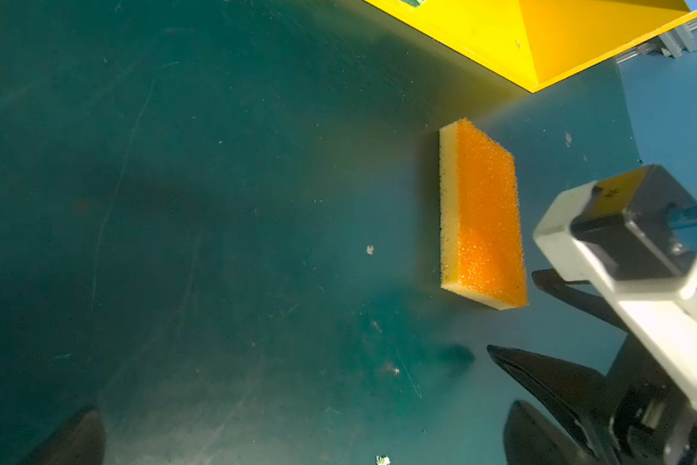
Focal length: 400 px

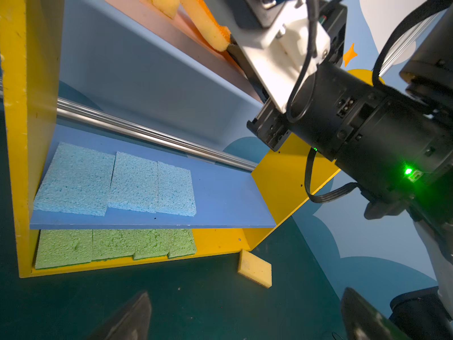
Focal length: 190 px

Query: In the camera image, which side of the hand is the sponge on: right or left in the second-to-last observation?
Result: Right
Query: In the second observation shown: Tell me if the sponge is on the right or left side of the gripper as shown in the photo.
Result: Left
